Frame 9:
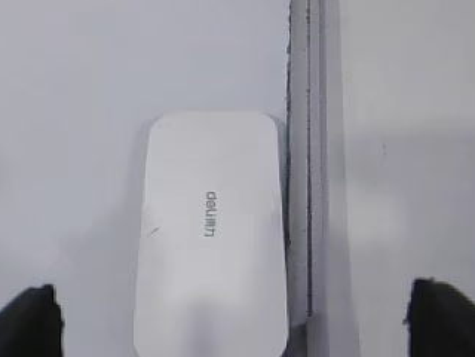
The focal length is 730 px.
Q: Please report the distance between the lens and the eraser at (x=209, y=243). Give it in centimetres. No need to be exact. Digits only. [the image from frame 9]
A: 33
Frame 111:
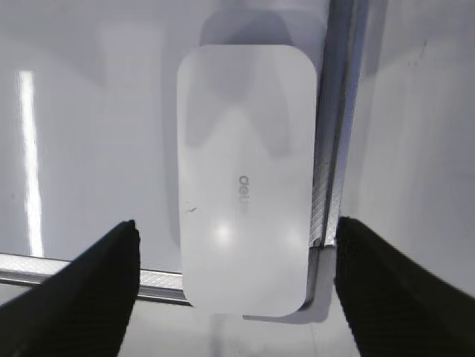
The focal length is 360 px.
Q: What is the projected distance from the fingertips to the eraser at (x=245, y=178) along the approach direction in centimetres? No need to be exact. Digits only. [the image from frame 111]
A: 6
